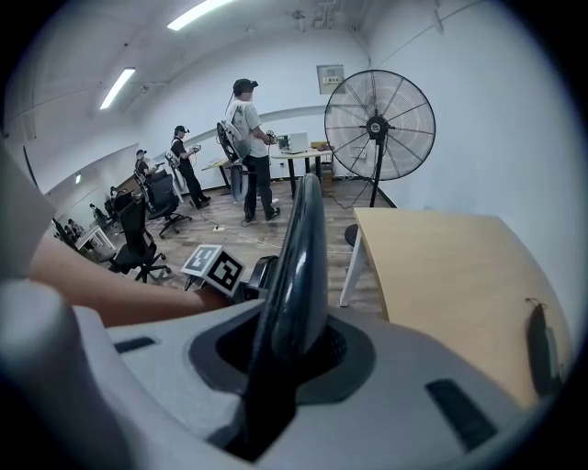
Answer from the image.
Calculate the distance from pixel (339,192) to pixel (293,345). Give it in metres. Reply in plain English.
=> The direct distance between pixel (339,192) and pixel (293,345) works out to 2.61 metres.
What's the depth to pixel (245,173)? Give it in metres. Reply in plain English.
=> From where the picture was taken, pixel (245,173) is about 1.51 metres away.
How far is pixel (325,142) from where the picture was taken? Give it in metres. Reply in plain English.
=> The distance between the camera and pixel (325,142) comes out to 1.81 metres.
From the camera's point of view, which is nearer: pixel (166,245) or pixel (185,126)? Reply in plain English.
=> Pixel (166,245) and pixel (185,126) differ in depth, and the closer of them is pixel (166,245).
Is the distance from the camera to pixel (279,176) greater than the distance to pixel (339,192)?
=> Yes.
